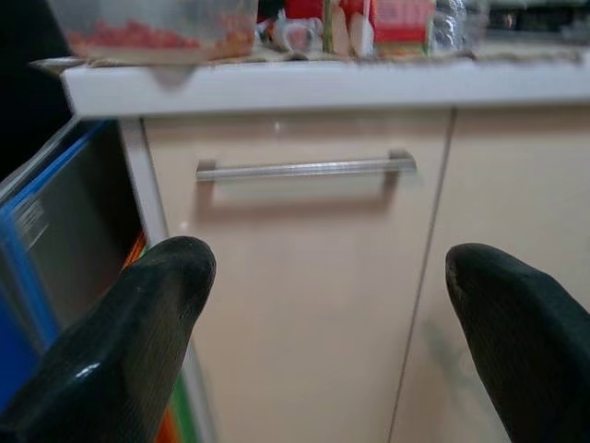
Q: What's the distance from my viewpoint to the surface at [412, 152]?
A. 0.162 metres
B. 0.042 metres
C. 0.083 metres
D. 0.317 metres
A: D.
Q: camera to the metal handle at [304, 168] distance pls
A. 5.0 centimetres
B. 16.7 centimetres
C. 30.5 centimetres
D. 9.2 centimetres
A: C.
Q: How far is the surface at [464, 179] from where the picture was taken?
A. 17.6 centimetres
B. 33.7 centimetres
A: B.
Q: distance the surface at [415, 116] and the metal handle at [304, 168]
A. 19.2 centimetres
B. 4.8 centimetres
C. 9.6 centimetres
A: C.
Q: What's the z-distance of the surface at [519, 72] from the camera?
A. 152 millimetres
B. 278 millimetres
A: B.
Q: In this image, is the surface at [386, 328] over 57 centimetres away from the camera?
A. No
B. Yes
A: A.
